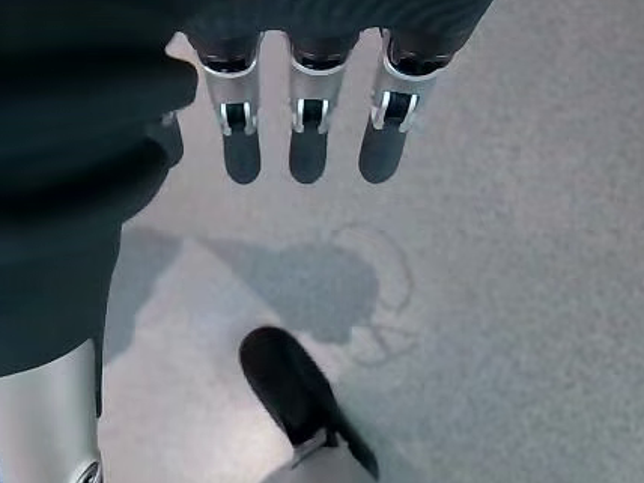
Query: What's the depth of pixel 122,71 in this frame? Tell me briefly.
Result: Estimated at 6.0 centimeters.
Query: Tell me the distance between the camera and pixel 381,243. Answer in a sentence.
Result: It's roughly 53.1 centimeters from the lens.
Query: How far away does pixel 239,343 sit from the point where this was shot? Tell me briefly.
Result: About 52.5 centimeters.
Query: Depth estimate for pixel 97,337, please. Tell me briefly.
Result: Roughly 9.2 centimeters from the viewpoint.
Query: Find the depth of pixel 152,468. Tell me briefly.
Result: Around 50.8 centimeters.
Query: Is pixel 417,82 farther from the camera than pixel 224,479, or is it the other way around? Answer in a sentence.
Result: It would be pixel 224,479.
